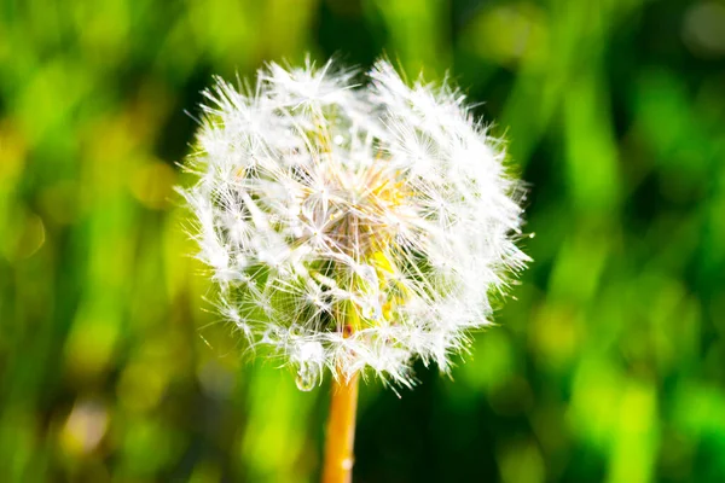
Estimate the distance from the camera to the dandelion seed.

13.9 centimetres.

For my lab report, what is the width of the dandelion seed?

4.3 centimetres.

